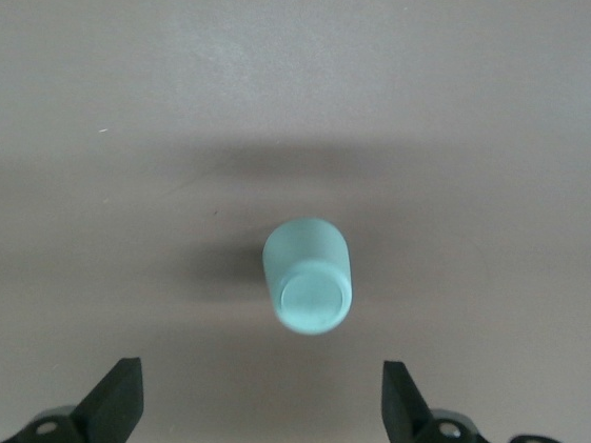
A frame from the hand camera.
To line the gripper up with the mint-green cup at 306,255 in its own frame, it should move 0.021 meters to the right and 0.021 meters up.
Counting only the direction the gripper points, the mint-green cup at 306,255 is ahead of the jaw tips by 0.135 meters.
